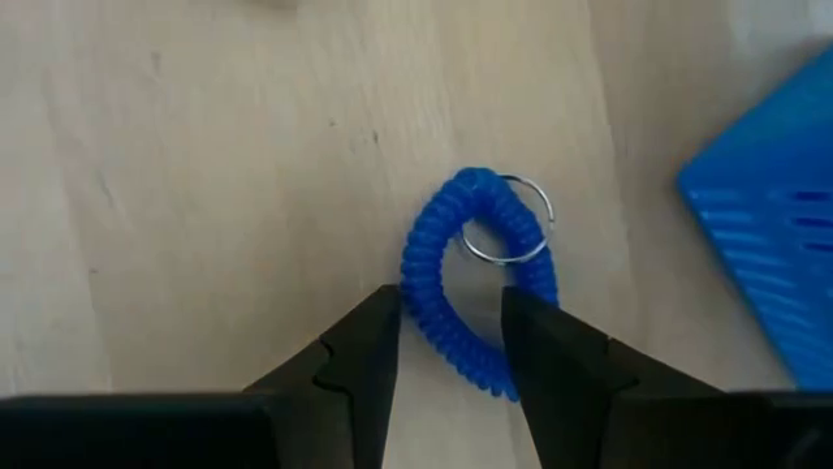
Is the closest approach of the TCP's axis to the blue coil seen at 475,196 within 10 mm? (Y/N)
N.

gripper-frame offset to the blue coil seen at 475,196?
5 mm right / 27 mm up / 7 mm forward.

